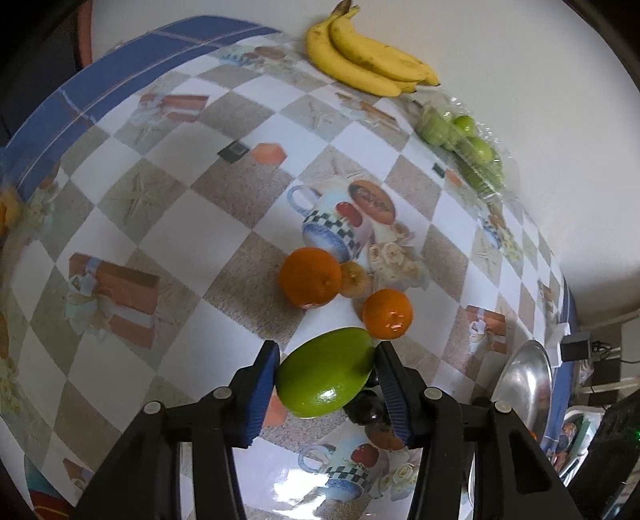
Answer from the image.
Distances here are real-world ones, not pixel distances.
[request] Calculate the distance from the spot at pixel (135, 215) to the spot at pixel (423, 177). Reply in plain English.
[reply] They're about 289 millimeters apart.
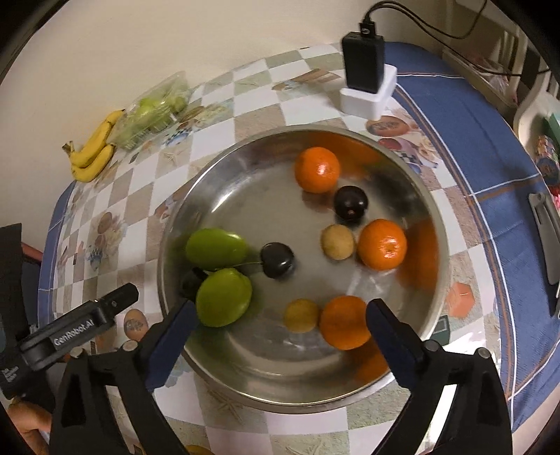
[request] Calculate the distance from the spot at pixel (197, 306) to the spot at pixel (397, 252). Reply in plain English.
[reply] They're about 152 millimeters apart.
